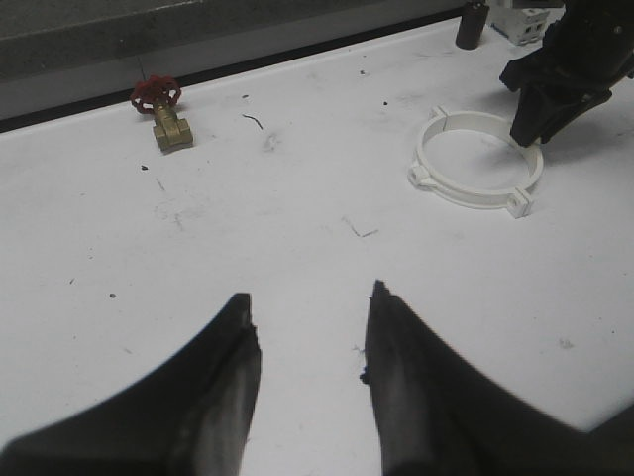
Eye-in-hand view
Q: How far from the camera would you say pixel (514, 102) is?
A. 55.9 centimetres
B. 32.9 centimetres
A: A
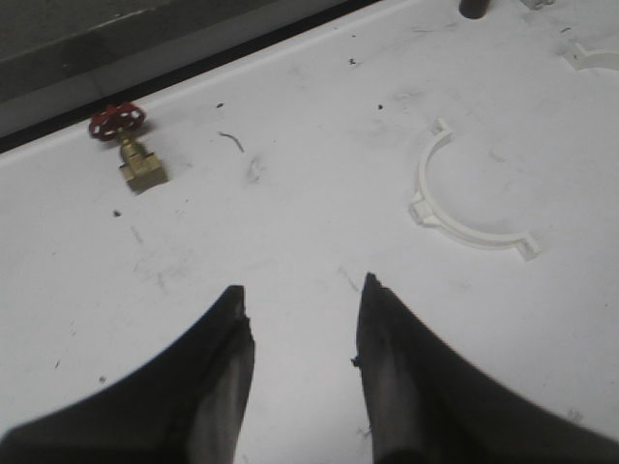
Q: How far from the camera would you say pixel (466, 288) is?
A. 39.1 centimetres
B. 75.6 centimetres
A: A
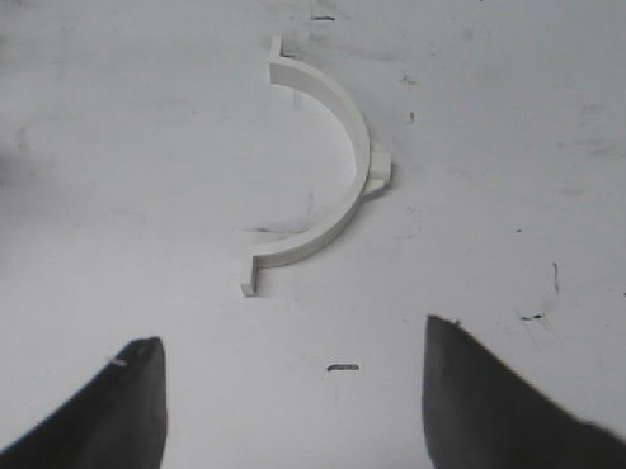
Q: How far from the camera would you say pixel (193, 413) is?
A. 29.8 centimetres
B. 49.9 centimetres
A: A
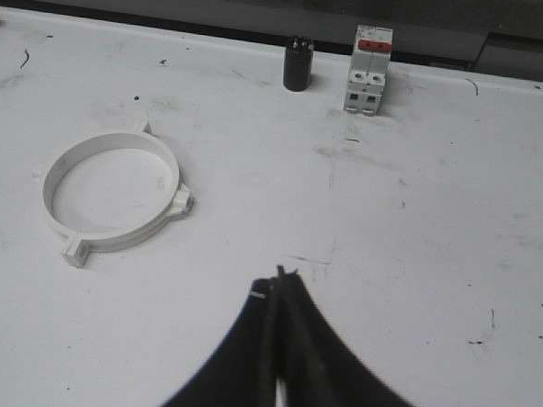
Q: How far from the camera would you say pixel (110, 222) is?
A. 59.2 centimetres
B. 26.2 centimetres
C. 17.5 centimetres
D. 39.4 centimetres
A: D
